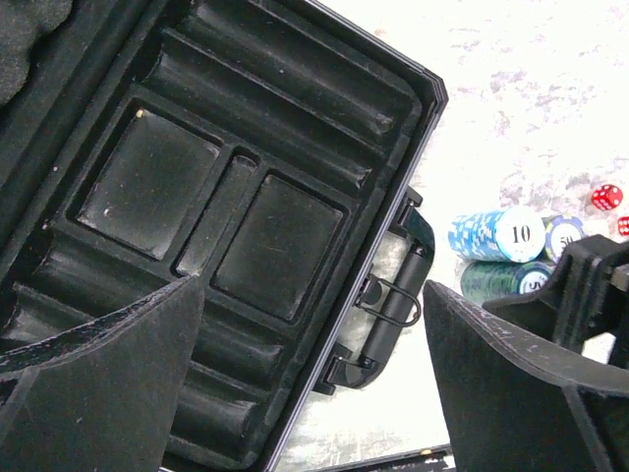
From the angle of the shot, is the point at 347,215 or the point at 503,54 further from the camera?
the point at 503,54

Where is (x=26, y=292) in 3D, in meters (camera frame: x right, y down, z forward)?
(-0.181, 0.036, 0.270)

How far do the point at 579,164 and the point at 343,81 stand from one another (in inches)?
9.42

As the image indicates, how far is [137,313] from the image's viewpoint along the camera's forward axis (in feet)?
0.351

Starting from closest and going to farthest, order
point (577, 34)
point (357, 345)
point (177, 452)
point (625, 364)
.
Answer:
1. point (625, 364)
2. point (177, 452)
3. point (357, 345)
4. point (577, 34)

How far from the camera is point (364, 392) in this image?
0.336 m

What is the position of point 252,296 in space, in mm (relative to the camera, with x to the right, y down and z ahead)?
(-46, 44, 313)

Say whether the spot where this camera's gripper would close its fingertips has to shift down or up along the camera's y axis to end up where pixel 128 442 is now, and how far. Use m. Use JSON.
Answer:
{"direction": "down", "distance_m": 0.029}

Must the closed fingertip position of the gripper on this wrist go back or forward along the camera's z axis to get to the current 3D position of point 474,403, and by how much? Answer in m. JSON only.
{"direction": "back", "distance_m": 0.053}

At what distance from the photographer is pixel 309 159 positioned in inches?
12.63

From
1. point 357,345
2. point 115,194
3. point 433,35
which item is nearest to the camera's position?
point 115,194

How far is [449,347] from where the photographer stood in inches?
4.58

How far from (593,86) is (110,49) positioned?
0.412 meters

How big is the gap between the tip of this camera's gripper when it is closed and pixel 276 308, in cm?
17.2

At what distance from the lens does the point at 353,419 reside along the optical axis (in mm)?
334

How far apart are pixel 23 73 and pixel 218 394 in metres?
0.232

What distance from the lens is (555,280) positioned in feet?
0.655

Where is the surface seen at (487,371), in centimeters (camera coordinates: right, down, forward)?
(3.7, 2.9, 8.9)

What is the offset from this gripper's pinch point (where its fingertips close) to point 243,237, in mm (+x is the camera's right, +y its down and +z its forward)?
(-51, -17, 165)

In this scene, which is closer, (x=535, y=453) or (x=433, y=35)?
(x=535, y=453)

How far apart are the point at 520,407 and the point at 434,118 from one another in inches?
10.25

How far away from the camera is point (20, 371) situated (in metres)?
0.070

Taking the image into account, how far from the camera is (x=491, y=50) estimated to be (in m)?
0.373

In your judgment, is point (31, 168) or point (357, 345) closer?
point (31, 168)

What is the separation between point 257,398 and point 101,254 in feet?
0.468

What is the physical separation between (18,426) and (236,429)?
0.254m

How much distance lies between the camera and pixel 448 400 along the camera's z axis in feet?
0.382
